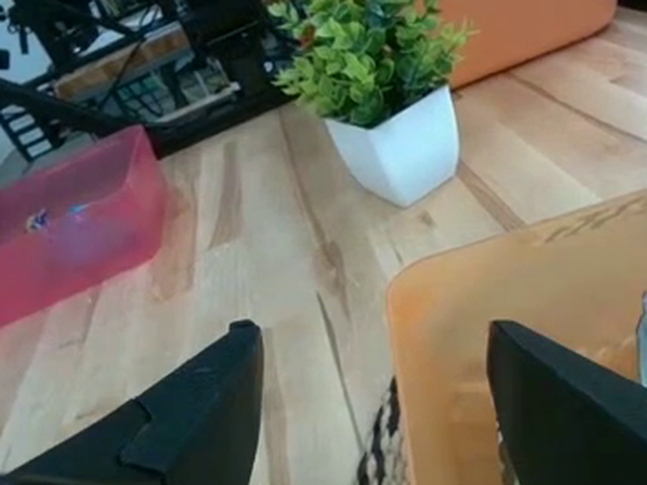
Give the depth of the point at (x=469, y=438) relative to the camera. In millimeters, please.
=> about 238 millimeters
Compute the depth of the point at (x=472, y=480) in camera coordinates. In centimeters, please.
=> about 22.3 centimeters
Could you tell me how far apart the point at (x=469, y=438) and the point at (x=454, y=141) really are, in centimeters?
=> about 22.9 centimeters
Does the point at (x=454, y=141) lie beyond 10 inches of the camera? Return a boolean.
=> true
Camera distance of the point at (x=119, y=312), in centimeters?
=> about 44.8 centimeters
